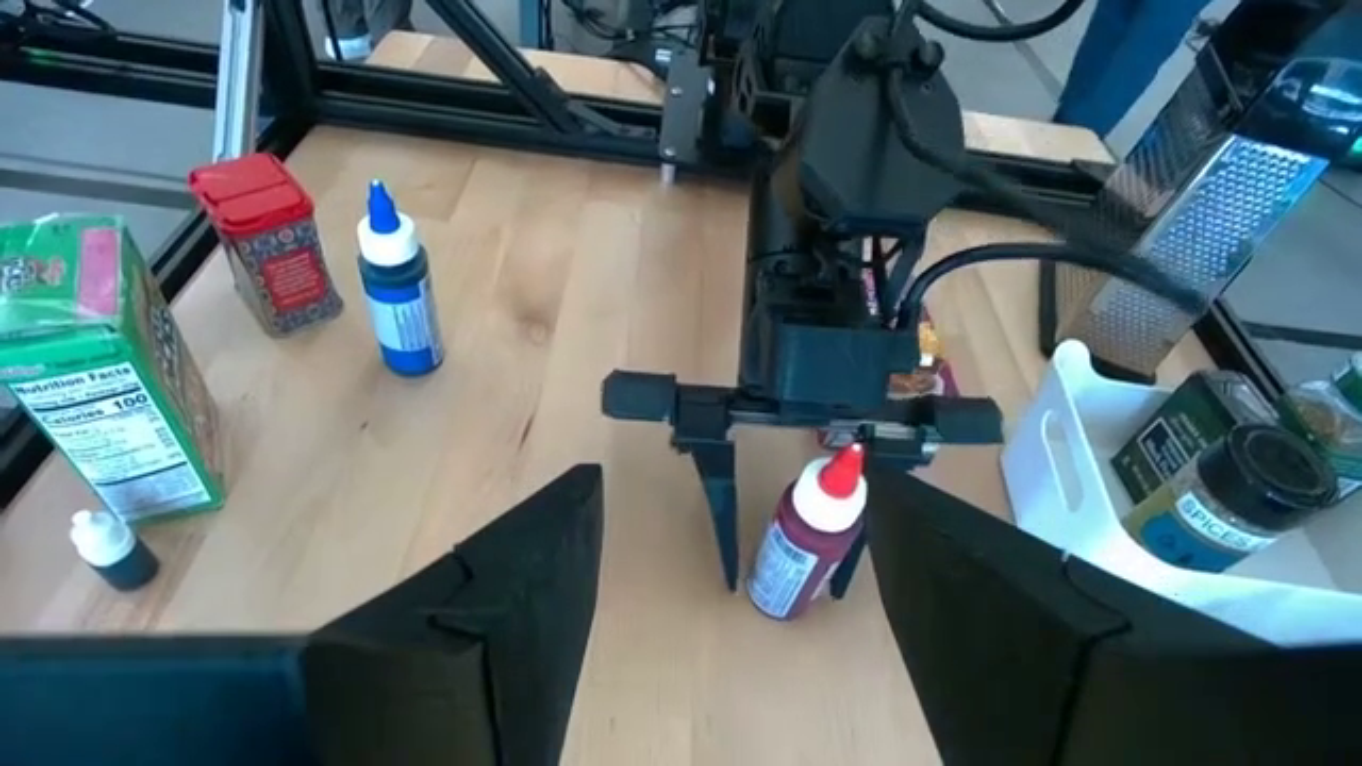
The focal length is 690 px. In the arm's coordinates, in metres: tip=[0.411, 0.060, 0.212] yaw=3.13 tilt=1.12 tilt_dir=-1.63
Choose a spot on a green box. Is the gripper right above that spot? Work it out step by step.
Green box: pixel (96, 371)
Where the gripper would land: below the image
Offset right in the image ≈ -0.218 m
Offset up in the image ≈ 0.116 m
Image right, in the arm's axes = (cos(yaw), sin(yaw)) = (cos(3.13), sin(3.13)) = (-1.000, 0.012)
Image up, in the arm's axes = (-sin(yaw), cos(yaw)) = (-0.012, -1.000)
Move = offset right · image right + offset up · image up = -0.218 · (-1.000, 0.012) + 0.116 · (-0.012, -1.000) = (0.217, -0.119) m
Target = tip + move = (0.411, 0.060) + (0.217, -0.119) = (0.628, -0.059) m
Length of the move = √(0.217² + (-0.119)²) = 0.247 m
Lined up (within 0.02 m)? 0.247 ≥ 0.02, so no
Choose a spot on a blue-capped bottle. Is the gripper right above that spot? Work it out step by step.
Blue-capped bottle: pixel (399, 288)
Where the gripper would land: below the image
Offset right in the image ≈ -0.141 m
Offset up in the image ≈ 0.216 m
Image right, in the arm's axes = (cos(yaw), sin(yaw)) = (cos(3.13), sin(3.13)) = (-1.000, 0.012)
Image up, in the arm's axes = (-sin(yaw), cos(yaw)) = (-0.012, -1.000)
Move = offset right · image right + offset up · image up = -0.141 · (-1.000, 0.012) + 0.216 · (-0.012, -1.000) = (0.138, -0.218) m
Target = tip + move = (0.411, 0.060) + (0.138, -0.218) = (0.549, -0.158) m
Length of the move = √(0.138² + (-0.218)²) = 0.258 m
Lined up (within 0.02 m)? 0.258 ≥ 0.02, so no
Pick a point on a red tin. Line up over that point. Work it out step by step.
Red tin: pixel (267, 245)
Where the gripper would land: below the image
Offset right in the image ≈ -0.219 m
Offset up in the image ≈ 0.244 m
Image right, in the arm's axes = (cos(yaw), sin(yaw)) = (cos(3.13), sin(3.13)) = (-1.000, 0.012)
Image up, in the arm's axes = (-sin(yaw), cos(yaw)) = (-0.012, -1.000)
Move = offset right · image right + offset up · image up = -0.219 · (-1.000, 0.012) + 0.244 · (-0.012, -1.000) = (0.216, -0.247) m
Target = tip + move = (0.411, 0.060) + (0.216, -0.247) = (0.627, -0.187) m
Length of the move = √(0.216² + (-0.247)²) = 0.328 m
Already lined up (within 0.02 m)? 0.328 ≥ 0.02, so no
